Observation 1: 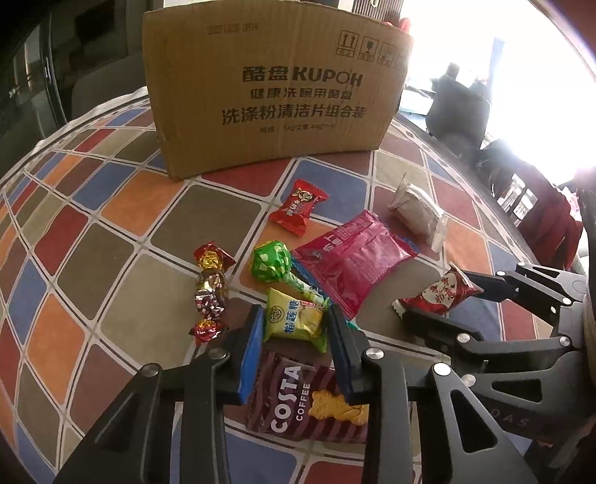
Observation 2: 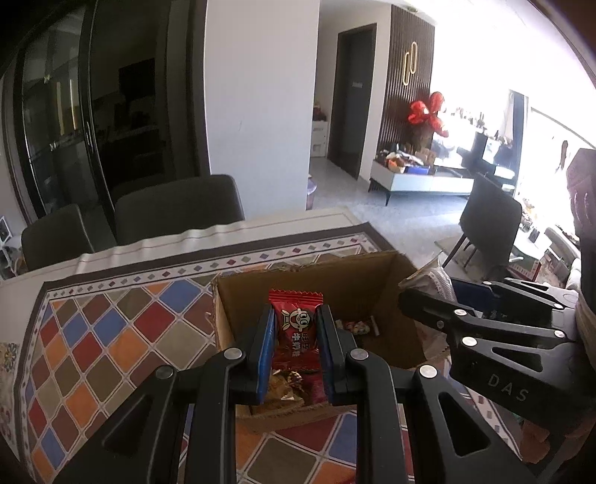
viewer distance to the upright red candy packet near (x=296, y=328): 10.9 cm.
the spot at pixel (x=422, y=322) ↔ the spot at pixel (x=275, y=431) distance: 23.8 cm.
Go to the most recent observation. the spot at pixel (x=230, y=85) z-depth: 88.6 cm.
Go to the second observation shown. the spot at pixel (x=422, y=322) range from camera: 11.4 cm.
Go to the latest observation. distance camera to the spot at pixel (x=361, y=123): 251.8 cm.
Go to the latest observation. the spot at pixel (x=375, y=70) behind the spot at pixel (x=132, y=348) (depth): 148.1 cm.
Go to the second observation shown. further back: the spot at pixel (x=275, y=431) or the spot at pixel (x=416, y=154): The spot at pixel (x=416, y=154).
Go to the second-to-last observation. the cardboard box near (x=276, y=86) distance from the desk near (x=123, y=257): 16.8 cm.
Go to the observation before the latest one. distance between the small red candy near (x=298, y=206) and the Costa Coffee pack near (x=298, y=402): 12.3 cm.
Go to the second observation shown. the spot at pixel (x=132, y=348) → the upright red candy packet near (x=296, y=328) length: 34.9 cm.
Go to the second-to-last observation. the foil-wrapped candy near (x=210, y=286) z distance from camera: 11.2 cm.
